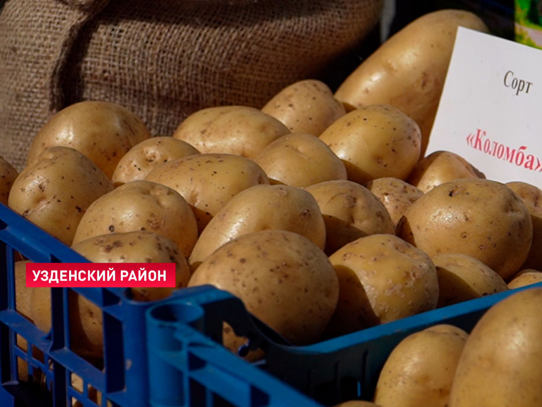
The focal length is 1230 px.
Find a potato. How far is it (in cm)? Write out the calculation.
Location: (409, 68)
Edges: (358, 107), (473, 13)
Span in pixels = sqrt((473 - 358)^2 + (107 - 13)^2) = 149 px
True span: about 11.2 cm
Depth = focal length * true span / span in pixels = 1230 * 11.2 / 149 = 92.5 cm
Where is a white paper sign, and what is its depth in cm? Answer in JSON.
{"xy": [525, 118], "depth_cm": 82.3}
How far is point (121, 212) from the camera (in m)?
0.694
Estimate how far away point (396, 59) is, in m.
0.936
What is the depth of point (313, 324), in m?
0.624
